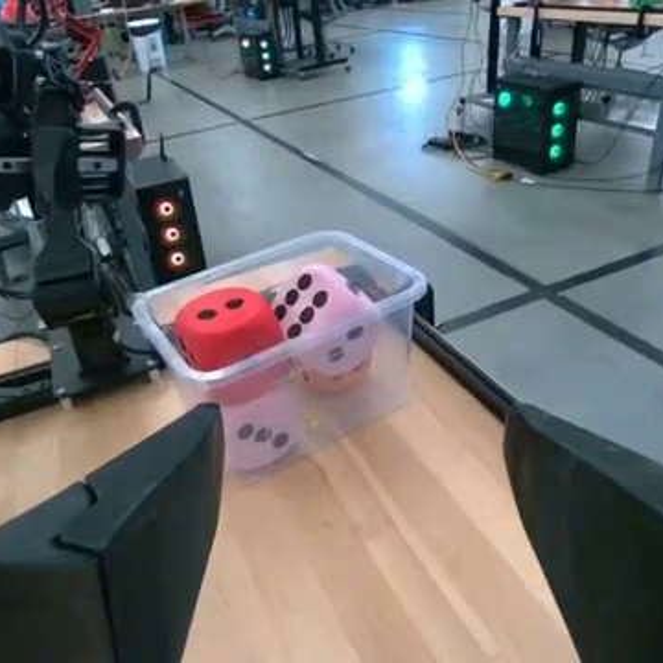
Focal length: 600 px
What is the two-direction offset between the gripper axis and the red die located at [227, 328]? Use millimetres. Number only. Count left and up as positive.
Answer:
(86, -125)
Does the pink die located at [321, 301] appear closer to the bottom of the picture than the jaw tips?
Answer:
no
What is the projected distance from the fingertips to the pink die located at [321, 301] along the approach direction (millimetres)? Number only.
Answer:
424
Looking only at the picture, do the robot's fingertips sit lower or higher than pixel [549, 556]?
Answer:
higher
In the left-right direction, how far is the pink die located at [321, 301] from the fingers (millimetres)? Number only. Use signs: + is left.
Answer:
6
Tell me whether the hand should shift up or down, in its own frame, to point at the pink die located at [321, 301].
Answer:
down
